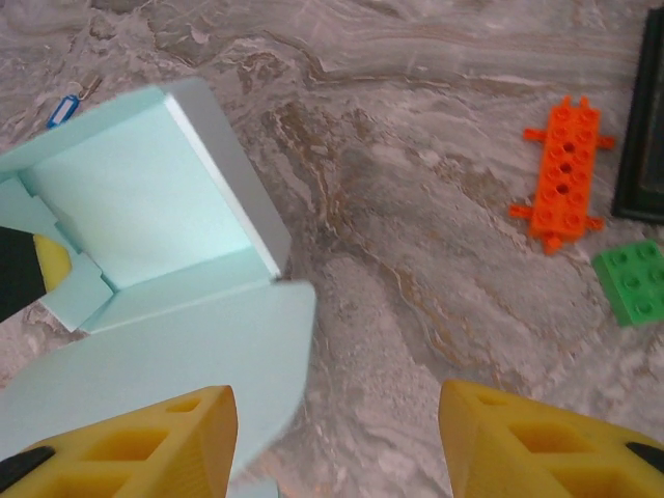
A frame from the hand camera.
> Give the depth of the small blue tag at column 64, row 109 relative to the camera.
~44.6 centimetres
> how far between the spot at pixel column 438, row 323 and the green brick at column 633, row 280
~12.1 centimetres
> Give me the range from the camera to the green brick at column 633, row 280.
~24.5 centimetres
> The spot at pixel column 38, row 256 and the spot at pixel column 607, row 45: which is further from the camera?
the spot at pixel column 607, row 45
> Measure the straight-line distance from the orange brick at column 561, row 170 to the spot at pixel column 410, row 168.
~10.8 centimetres
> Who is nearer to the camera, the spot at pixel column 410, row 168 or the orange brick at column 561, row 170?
the orange brick at column 561, row 170
